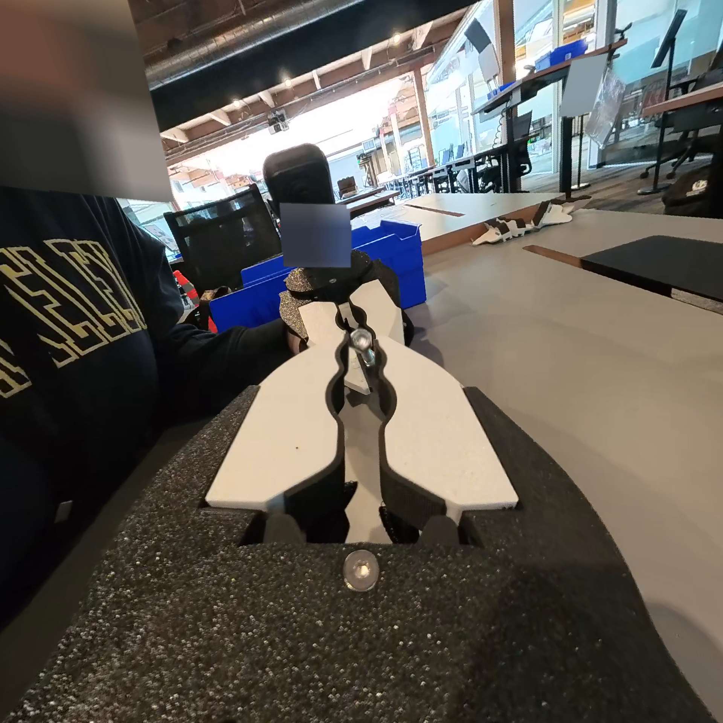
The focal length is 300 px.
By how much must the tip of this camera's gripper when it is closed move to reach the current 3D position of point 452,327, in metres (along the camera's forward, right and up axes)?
(0.203, 0.104, 0.029)

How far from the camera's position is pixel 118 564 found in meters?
0.052

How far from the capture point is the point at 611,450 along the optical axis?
0.555 feet

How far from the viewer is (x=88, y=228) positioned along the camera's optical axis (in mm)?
264

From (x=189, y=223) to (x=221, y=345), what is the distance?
1.375m

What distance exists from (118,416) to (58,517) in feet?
0.252

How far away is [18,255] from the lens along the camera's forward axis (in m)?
0.205

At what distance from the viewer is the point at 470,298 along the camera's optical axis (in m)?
0.400

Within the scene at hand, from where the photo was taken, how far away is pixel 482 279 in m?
0.441

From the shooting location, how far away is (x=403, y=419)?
8.2 centimetres

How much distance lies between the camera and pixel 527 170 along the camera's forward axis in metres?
3.792

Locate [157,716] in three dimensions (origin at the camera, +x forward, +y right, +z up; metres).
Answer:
(0.036, -0.024, -0.042)

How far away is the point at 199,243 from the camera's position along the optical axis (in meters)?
1.407

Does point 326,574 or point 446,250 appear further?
point 446,250

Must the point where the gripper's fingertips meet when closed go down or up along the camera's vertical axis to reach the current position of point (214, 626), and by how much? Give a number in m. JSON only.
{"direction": "down", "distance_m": 0.047}

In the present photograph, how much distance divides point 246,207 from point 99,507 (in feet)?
4.784

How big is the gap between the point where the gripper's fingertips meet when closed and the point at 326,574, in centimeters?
10.5

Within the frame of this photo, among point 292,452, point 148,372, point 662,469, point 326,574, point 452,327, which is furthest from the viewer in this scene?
point 452,327

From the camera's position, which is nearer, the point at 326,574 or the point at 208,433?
the point at 326,574

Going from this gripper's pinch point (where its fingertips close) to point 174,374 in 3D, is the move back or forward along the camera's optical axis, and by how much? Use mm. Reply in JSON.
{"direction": "forward", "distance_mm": 184}

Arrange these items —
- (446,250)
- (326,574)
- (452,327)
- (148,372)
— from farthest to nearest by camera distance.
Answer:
(446,250) > (452,327) > (148,372) > (326,574)

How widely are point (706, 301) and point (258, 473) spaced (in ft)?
1.249

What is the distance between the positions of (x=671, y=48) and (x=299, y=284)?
3.905 metres

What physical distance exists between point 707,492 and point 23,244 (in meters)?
0.424

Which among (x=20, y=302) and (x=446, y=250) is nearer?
(x=20, y=302)

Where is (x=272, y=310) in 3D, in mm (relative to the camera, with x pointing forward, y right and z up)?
(401, -118, 68)

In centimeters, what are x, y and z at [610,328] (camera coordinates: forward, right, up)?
(25.9, 21.3, 2.8)
